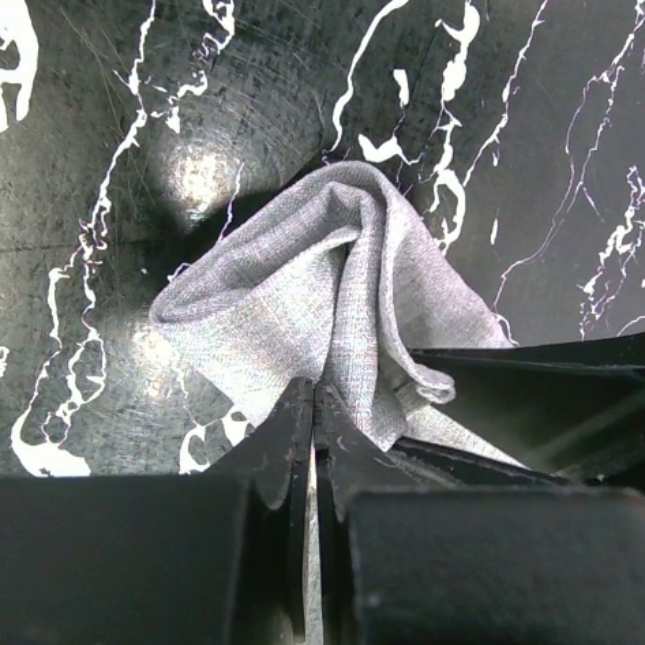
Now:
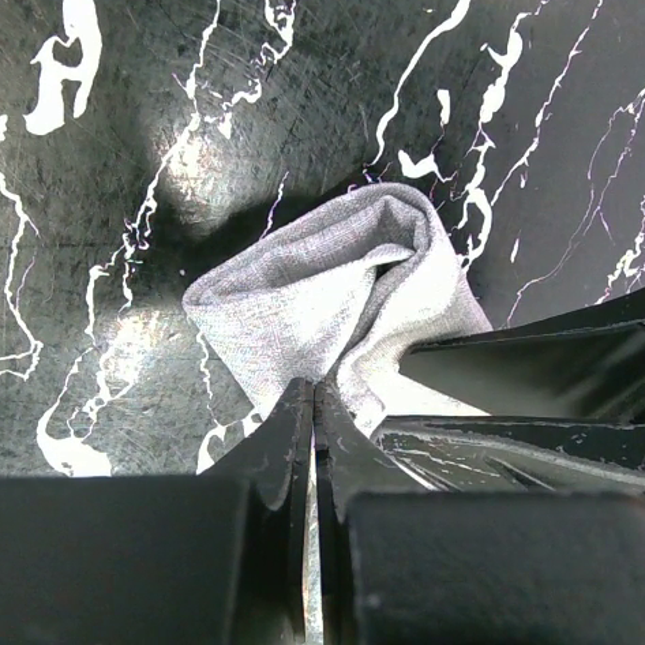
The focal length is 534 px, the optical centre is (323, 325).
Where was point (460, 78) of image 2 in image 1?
[416, 56]
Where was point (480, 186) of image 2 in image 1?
[450, 166]
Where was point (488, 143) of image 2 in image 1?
[454, 122]
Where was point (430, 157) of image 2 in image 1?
[392, 140]
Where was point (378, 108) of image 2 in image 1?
[332, 93]
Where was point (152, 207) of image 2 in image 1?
[106, 207]
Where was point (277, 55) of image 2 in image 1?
[220, 45]
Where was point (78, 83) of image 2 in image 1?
[18, 86]
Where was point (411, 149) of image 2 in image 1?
[371, 132]
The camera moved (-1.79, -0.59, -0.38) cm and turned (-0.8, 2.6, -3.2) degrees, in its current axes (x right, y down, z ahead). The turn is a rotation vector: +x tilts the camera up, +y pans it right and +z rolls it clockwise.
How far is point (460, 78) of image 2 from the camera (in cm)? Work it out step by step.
Same point in image 1: (416, 56)
Lens distortion: small
Without the rotation = (416, 56) rotated by (0.8, -2.6, 3.2) degrees = (407, 54)
Shift in x = 407 - 460 = -53 px
Pixels from centre = 407 - 323 = 84 px
Depth = (focal length * move right - pixels from centre * move ahead) / shift = (534 * (-1.79) - 84 * (-0.38)) / (-53) = (-955.86 - (-31.92)) / (-53) = -923.94 / (-53) = 17.4 cm
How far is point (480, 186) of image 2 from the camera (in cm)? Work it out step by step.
Same point in image 1: (450, 166)
Lens distortion: small
Without the rotation = (450, 166) rotated by (0.8, -2.6, 3.2) degrees = (434, 166)
Shift in x = 434 - 480 = -46 px
Pixels from centre = 434 - 323 = 111 px
Depth = (focal length * move right - pixels from centre * move ahead) / shift = (534 * (-1.79) - 111 * (-0.38)) / (-46) = (-955.86 - (-42.18)) / (-46) = -913.68 / (-46) = 19.9 cm
